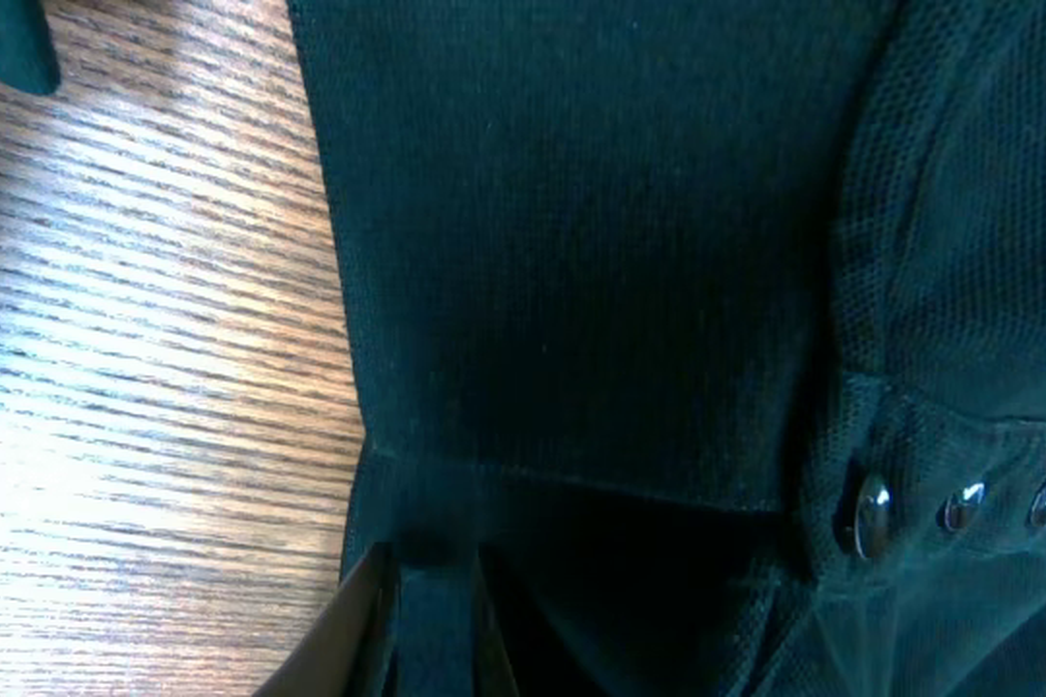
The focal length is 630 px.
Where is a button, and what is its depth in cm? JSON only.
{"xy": [872, 515], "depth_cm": 7.6}
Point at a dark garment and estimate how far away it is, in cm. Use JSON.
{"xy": [696, 221], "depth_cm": 7.1}
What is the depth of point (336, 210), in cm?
8.5
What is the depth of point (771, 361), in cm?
7.2
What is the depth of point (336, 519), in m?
0.11
